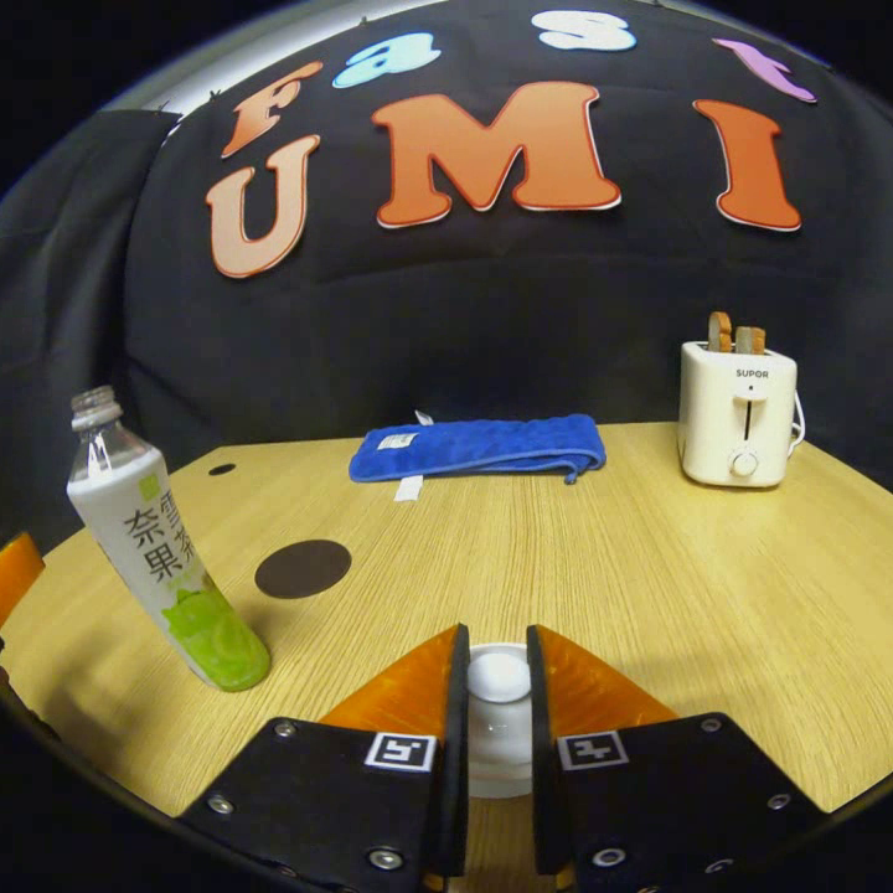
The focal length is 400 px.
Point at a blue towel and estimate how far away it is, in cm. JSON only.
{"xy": [453, 448], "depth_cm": 52.9}
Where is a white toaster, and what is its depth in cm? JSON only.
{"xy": [739, 386], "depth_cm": 34.5}
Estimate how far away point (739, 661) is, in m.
0.173
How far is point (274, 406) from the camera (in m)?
0.697
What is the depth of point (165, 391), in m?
0.652
